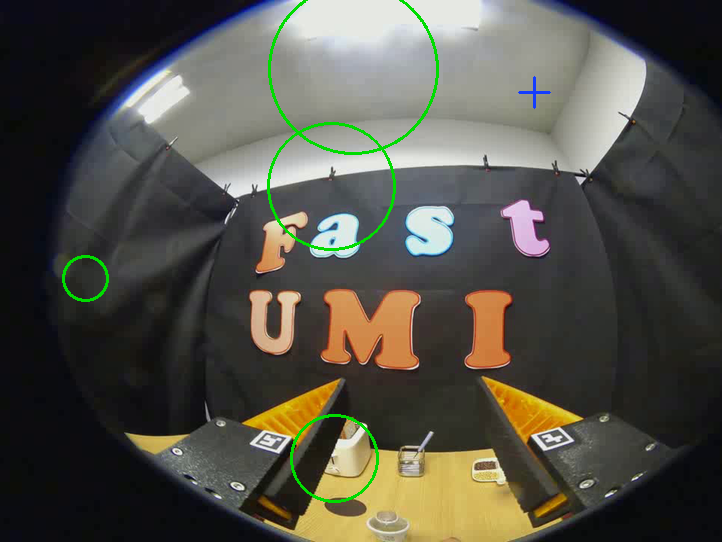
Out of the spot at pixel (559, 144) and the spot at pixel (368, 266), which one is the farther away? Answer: The spot at pixel (559, 144)
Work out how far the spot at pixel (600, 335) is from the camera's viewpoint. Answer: 50.9 cm
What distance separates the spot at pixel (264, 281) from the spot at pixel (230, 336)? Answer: 34.3 cm
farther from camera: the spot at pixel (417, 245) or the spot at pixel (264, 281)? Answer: The spot at pixel (264, 281)
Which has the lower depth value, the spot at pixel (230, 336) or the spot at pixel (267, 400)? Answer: The spot at pixel (267, 400)
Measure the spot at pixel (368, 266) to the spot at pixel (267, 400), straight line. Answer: 76.2 cm
